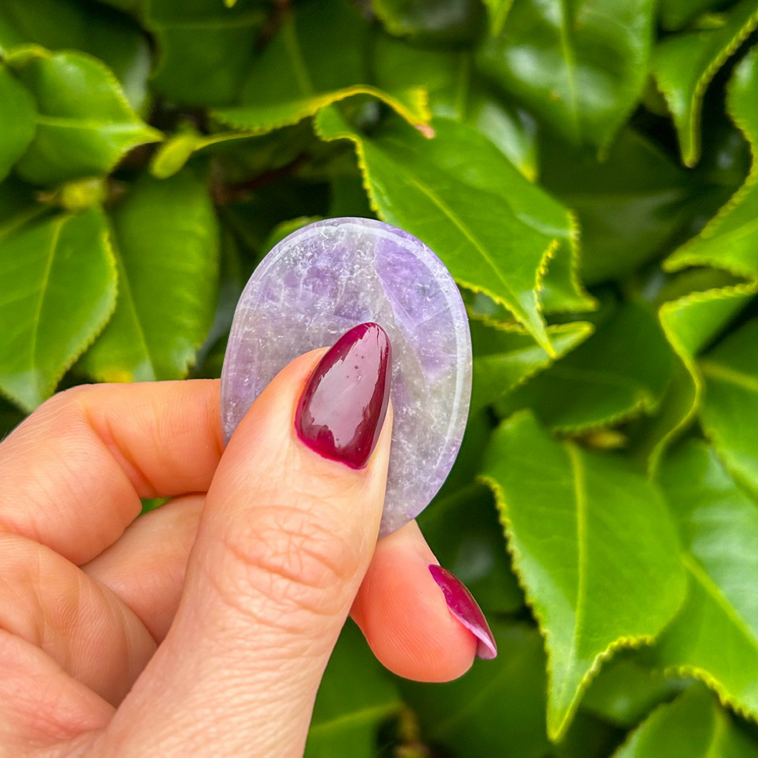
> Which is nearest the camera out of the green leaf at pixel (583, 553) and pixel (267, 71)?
green leaf at pixel (583, 553)
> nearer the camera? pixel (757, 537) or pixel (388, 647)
pixel (388, 647)
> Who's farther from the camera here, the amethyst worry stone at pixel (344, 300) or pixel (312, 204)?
pixel (312, 204)
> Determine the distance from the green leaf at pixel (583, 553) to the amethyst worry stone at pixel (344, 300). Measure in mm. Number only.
61
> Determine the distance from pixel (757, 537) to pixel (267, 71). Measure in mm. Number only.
122
